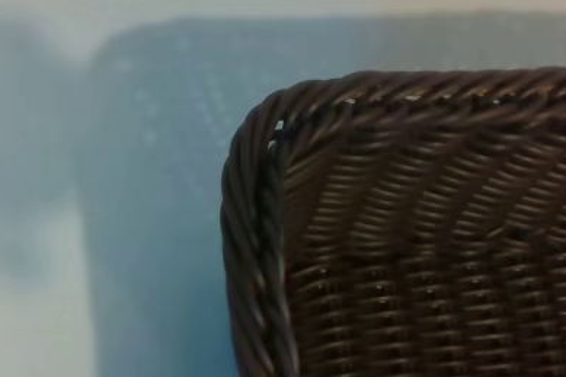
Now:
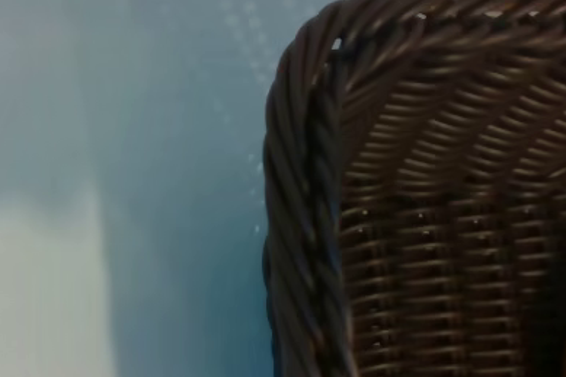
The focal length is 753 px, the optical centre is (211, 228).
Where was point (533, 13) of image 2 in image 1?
[446, 96]
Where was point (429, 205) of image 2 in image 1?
[381, 263]
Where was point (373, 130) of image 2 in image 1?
[322, 197]
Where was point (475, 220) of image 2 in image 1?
[423, 276]
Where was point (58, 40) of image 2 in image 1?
[51, 124]
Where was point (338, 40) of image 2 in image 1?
[280, 121]
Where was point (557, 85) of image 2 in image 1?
[477, 156]
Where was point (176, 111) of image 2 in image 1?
[155, 184]
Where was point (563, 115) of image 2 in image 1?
[488, 182]
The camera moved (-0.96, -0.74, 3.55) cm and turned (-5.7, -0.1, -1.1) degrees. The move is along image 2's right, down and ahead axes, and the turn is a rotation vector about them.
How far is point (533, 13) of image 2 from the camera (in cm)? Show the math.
Match in image 1: (446, 96)
Lens distortion: small
Corrected for the turn = (446, 96) rotated by (5.7, 0.1, 1.1) degrees = (456, 22)
Disparity in x = 456 − 533 = -77 px
Pixels from centre = 456 − 211 = 245 px
Depth = (focal length × move right − pixels from centre × move ahead) ÷ disparity = (753 × (-0.96) − 245 × 3.55) ÷ (-77) = (-722.88 − 869.75) ÷ (-77) = -1592.63 ÷ (-77) = 20.7 cm
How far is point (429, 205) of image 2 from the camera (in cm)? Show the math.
Match in image 1: (381, 263)
Lens distortion: small
Corrected for the turn = (381, 263) rotated by (5.7, 0.1, 1.1) degrees = (382, 191)
Disparity in x = 382 − 429 = -47 px
Pixels from centre = 382 − 211 = 171 px
Depth = (focal length × move right − pixels from centre × move ahead) ÷ disparity = (753 × (-0.96) − 171 × 3.55) ÷ (-47) = (-722.88 − 607.05) ÷ (-47) = -1329.93 ÷ (-47) = 28.3 cm
